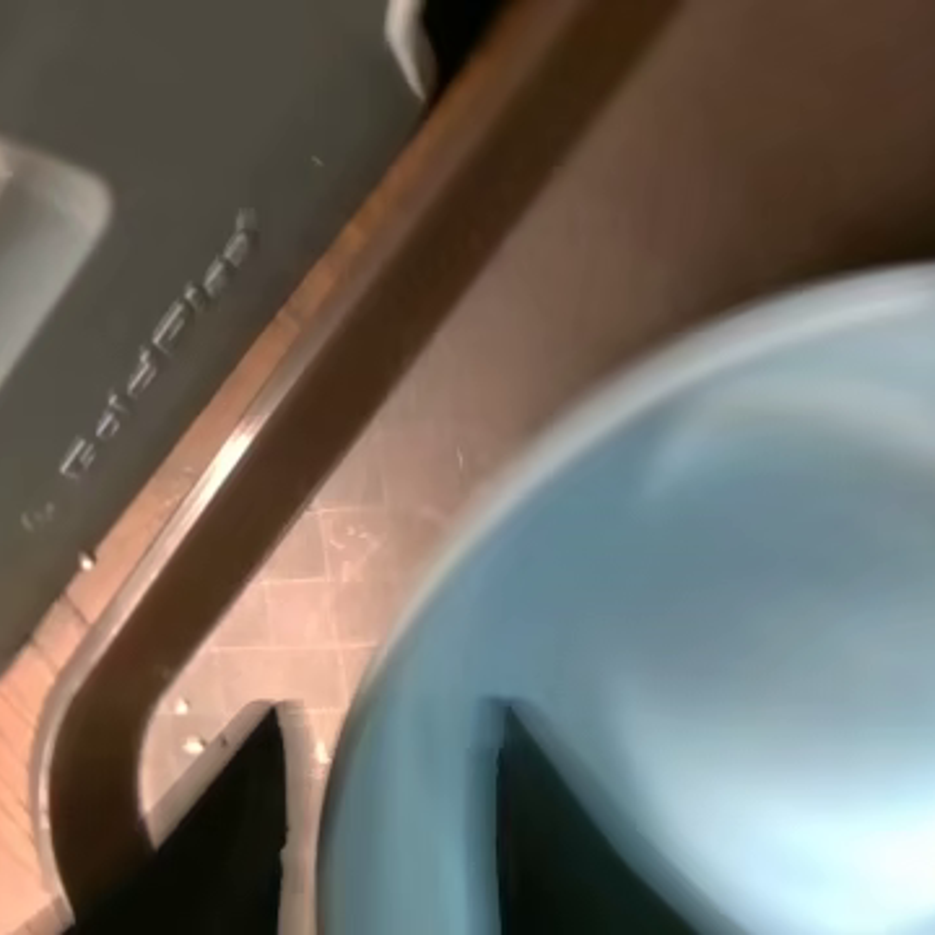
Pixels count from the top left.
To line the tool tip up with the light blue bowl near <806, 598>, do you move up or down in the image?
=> Up.
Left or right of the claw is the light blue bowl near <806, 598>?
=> Right.
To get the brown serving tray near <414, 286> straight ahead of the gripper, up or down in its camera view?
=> Up.
